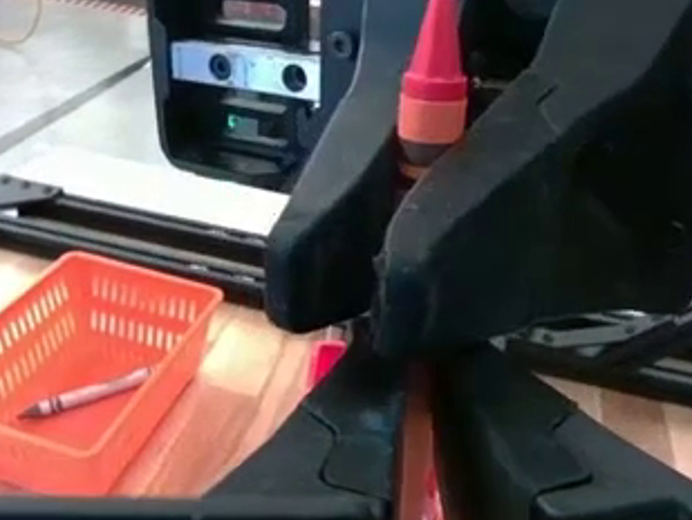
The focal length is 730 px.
The camera sees the orange-red crayon at column 431, row 63 at a depth of 9.2 cm.
Out of the point at column 236, row 95 and the point at column 1, row 236, the one further from the camera is the point at column 1, row 236.
The camera is separated from the point at column 491, row 310 by 9.6 cm.
The range from the camera to the point at column 574, row 355 is 50.3 cm.
Of the point at column 316, row 474 and the point at column 305, row 86, the more remote from the camera is the point at column 305, row 86.
The range from the camera to the point at column 679, row 223 is 11.8 cm.
Taking depth into account, the orange-red crayon at column 431, row 63 and the point at column 236, row 95 are 9.0 cm apart.
